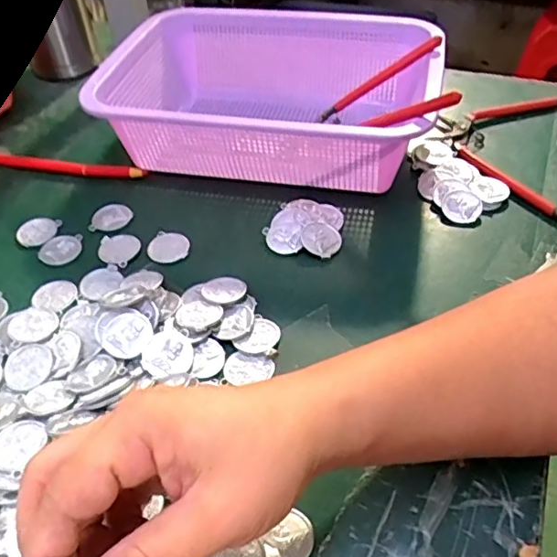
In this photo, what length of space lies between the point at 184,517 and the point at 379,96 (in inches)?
17.19

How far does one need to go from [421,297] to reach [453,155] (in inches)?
5.92

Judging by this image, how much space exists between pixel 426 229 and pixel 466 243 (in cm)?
3.2

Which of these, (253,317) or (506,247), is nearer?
(253,317)

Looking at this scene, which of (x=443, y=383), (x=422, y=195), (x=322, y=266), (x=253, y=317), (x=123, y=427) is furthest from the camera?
(x=422, y=195)

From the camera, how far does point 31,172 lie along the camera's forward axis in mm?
496

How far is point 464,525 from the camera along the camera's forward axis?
0.906ft

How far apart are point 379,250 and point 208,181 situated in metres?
0.15

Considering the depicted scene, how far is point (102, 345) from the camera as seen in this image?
0.35m

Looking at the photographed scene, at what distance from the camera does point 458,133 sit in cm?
49.7

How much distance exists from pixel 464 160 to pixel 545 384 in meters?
0.25

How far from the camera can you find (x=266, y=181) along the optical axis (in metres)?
0.46

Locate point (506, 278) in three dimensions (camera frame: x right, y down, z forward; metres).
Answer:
(0.154, 0.000, 0.390)

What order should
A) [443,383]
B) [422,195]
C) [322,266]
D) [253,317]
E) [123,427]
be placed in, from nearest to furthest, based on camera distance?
[123,427] → [443,383] → [253,317] → [322,266] → [422,195]

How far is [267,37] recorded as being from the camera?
539 millimetres

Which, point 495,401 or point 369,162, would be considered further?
point 369,162

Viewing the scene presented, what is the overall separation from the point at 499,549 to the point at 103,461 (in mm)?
188

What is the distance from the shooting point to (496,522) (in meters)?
0.28

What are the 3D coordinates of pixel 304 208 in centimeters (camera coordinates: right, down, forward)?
(1.9, -5.2, 43.7)

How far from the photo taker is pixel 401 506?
0.28 m

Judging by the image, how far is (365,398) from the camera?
0.761ft

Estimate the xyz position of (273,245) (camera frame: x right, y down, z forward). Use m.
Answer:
(-0.003, -0.024, 0.419)

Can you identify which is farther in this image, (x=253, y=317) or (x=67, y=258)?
(x=67, y=258)
